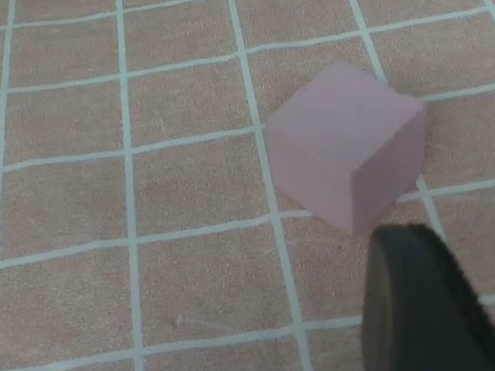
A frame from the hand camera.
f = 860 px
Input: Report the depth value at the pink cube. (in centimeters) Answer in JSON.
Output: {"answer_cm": 24.9}
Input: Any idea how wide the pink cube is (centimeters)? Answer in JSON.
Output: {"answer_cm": 4.9}
